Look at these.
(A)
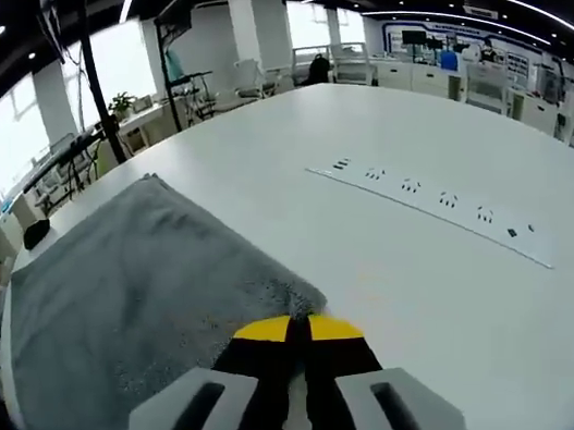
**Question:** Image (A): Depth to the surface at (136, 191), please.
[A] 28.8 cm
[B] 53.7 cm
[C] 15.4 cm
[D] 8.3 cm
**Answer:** A

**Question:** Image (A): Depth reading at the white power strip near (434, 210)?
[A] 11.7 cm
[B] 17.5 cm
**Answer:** B

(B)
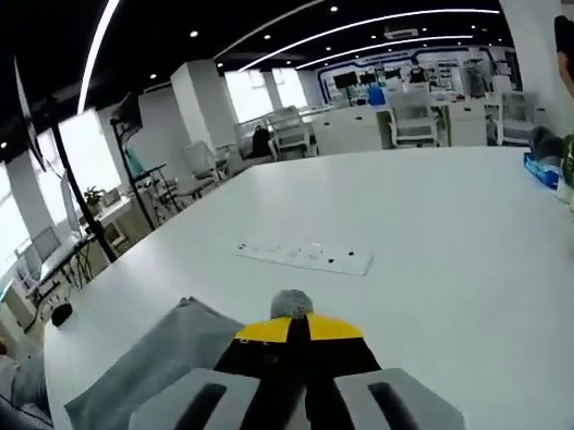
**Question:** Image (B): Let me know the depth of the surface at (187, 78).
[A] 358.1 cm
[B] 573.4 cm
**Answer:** A

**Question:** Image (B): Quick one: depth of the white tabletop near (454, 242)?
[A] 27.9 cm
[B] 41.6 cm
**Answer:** A

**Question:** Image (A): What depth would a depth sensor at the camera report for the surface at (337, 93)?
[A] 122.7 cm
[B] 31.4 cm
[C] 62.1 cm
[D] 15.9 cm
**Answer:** C

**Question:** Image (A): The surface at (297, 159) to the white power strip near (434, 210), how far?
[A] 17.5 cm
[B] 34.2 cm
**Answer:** A

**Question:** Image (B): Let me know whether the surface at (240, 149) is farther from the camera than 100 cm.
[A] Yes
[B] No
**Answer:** A

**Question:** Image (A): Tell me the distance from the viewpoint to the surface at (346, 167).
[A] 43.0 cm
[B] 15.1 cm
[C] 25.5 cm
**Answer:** C

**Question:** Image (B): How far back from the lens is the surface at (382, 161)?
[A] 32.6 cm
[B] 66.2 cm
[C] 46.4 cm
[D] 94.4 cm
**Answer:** B

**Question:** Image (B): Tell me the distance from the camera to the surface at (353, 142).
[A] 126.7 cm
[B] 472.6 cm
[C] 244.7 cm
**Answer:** C

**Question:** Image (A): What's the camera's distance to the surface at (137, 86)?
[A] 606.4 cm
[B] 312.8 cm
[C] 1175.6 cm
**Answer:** B

